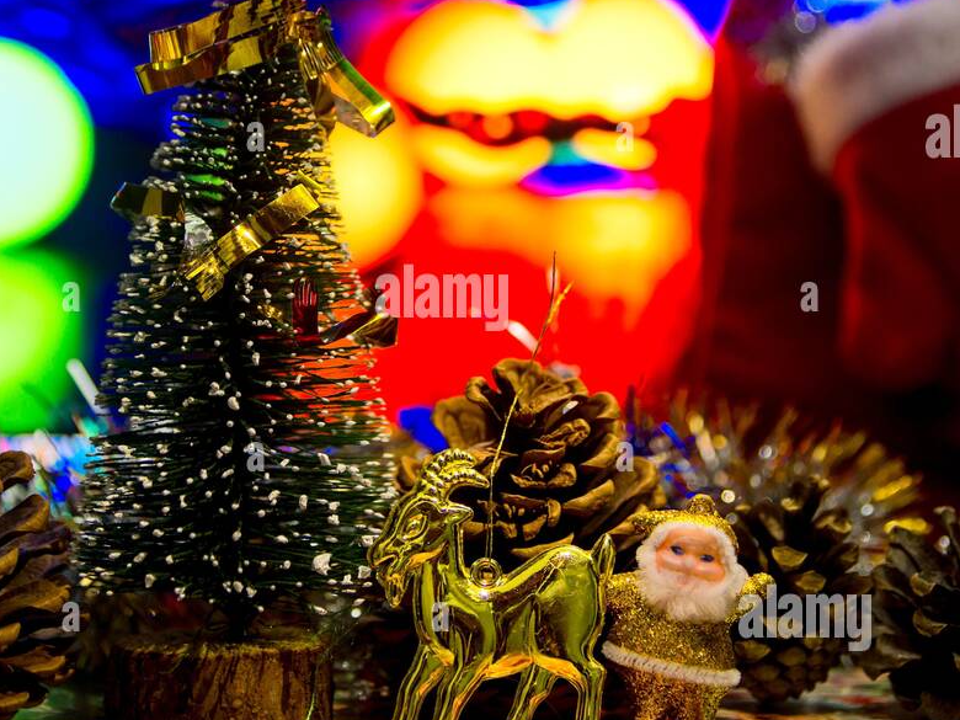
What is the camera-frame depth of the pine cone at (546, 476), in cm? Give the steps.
Edges: (465, 532), (659, 478)
Real size parallel to the image plane ~ 3.5 cm
Size in the image = sqrt((659 - 465)**2 + (532 - 478)**2) = 201 px
Focal length ~ 1640 px
Distance = focal length * real size / size in the image = 1640 * 3.5 / 201 = 28.6 cm
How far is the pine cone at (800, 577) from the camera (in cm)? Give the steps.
Edges: (792, 479), (802, 696)
Real size parallel to the image plane ~ 4.0 cm
Size in the image = sqrt((802 - 792)**2 + (696 - 479)**2) = 217 px
Distance = focal length * real size / size in the image = 1640 * 4.0 / 217 = 30.2 cm
